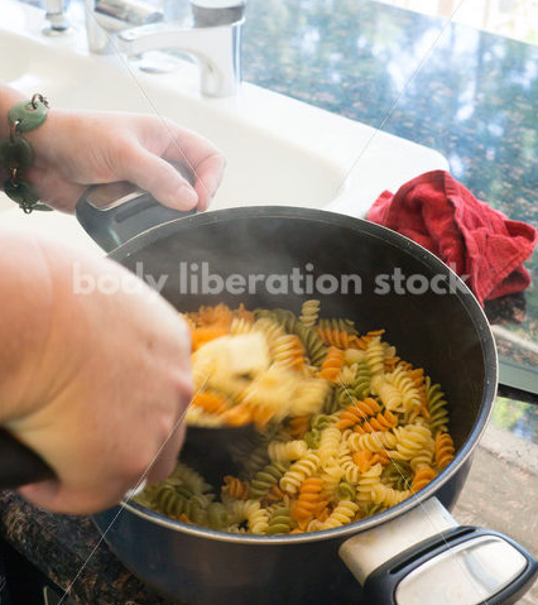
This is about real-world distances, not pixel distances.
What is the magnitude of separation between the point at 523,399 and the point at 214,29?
653mm

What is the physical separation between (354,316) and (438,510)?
0.35m

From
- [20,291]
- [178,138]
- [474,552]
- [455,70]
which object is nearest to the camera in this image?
[20,291]

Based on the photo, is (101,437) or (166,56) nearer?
(101,437)

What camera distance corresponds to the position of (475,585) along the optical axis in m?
0.49

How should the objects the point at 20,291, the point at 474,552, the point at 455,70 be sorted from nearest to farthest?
the point at 20,291
the point at 474,552
the point at 455,70

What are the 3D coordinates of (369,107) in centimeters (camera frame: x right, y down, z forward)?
(17, -33, 131)

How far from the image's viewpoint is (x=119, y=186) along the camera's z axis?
685mm

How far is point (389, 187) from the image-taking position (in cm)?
107

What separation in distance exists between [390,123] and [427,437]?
2.26ft

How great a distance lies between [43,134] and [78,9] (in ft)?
2.07

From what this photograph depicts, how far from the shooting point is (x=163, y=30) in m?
0.93

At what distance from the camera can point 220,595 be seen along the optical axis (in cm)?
55

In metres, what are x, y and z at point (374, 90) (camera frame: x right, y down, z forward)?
(0.19, -0.37, 1.36)

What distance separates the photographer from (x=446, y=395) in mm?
753

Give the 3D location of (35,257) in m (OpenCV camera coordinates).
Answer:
(-0.11, -0.02, 0.37)

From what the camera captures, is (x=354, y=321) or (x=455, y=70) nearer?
(x=354, y=321)

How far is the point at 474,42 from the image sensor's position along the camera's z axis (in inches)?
59.1

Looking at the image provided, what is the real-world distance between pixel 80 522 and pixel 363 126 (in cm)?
77

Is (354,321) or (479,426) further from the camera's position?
(354,321)

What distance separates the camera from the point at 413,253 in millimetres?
691

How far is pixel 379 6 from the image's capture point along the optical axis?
1589 millimetres

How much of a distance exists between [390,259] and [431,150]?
18.6 inches
